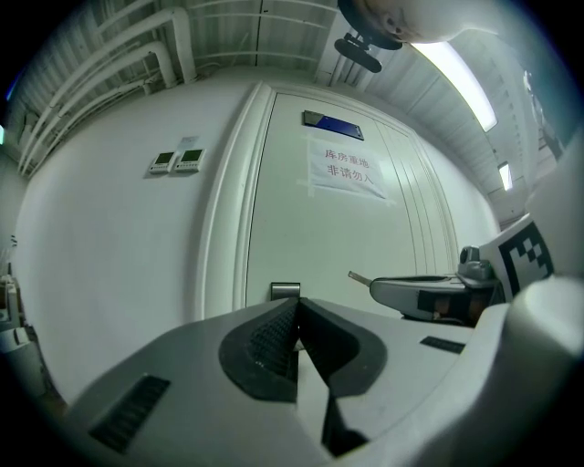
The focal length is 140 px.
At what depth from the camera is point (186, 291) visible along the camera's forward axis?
0.258 m

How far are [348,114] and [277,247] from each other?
76.7 centimetres

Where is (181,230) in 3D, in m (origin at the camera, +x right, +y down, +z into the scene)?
(-0.289, -0.005, 0.294)

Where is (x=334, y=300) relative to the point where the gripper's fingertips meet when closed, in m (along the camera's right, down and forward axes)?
(0.096, 0.123, 0.215)

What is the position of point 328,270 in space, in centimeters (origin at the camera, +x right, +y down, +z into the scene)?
(8.8, 9.9, 34.3)

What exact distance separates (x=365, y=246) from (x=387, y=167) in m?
0.397

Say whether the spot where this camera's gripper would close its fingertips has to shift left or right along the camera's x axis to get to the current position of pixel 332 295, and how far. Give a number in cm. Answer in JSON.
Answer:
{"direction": "right", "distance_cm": 9.1}

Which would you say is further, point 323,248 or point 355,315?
point 323,248

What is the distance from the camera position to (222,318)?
0.211 ft

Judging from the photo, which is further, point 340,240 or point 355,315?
point 340,240

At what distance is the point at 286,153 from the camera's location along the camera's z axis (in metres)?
0.416

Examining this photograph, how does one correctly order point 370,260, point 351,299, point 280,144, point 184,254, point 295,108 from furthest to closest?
point 295,108, point 280,144, point 370,260, point 351,299, point 184,254

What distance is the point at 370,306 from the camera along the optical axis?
33.6cm

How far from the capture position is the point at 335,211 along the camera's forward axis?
0.391 meters

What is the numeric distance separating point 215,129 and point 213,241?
42.1 cm

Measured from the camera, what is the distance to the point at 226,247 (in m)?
0.298

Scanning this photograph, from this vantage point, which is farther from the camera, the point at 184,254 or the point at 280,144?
the point at 280,144

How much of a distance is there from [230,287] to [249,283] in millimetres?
45

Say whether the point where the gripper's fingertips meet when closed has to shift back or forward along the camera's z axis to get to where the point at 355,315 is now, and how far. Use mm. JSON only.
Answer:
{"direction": "back", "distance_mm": 39}

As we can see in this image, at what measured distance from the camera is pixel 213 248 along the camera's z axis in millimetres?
285

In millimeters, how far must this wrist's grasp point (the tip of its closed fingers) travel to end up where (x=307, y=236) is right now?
252

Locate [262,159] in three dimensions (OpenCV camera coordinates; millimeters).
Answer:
(-100, -230, 396)

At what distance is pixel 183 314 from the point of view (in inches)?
9.57

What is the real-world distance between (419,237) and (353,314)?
0.589 meters

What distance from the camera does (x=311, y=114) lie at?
0.491 m

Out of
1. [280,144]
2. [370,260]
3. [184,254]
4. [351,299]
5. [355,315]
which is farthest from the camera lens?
[280,144]

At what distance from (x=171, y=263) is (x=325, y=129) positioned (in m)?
0.698
